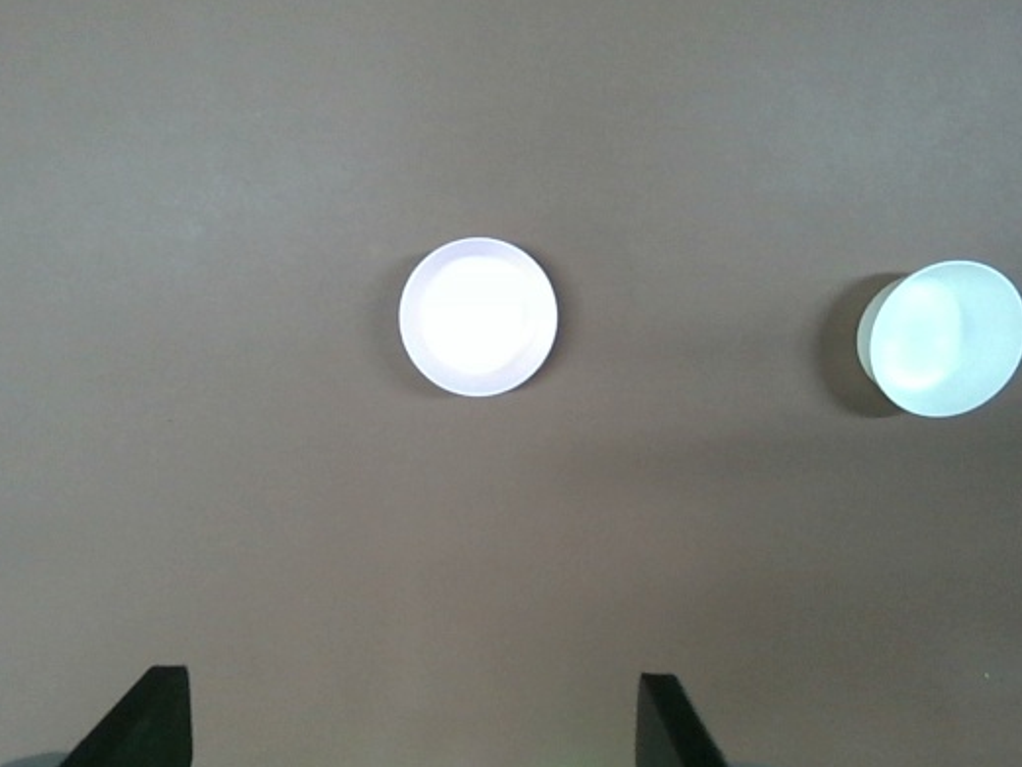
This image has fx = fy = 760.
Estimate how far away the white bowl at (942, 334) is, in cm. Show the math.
Actual span ≈ 11.5 cm
Opposite edges: (912, 273), (978, 405)
Span in the image = √((978 - 912)² + (405 - 273)²) = 148 px
Depth = focal length × actual span / span in the image = 760 × 11.5 / 148 = 59.1 cm
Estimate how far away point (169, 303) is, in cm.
61.6
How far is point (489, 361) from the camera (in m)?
0.62
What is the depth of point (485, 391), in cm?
61.1
